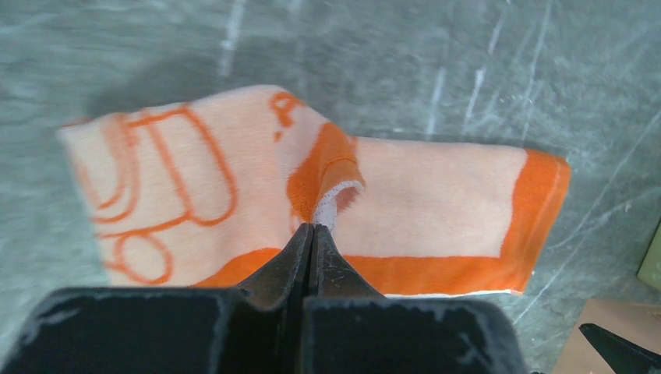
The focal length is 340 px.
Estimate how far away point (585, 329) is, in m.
0.302
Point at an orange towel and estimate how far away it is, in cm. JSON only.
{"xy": [207, 173], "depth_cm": 27.6}
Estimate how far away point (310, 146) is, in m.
0.289
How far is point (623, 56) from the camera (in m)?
0.340
